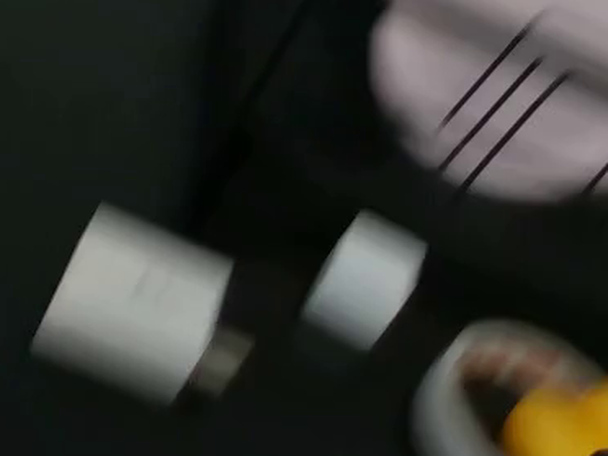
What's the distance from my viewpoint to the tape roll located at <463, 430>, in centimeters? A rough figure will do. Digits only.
38
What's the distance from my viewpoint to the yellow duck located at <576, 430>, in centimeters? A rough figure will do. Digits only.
40
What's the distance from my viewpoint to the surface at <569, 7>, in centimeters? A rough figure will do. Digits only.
50
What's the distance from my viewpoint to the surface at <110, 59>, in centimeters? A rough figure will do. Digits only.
50
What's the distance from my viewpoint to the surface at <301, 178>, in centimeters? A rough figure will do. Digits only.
44
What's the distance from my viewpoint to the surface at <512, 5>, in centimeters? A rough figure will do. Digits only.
50
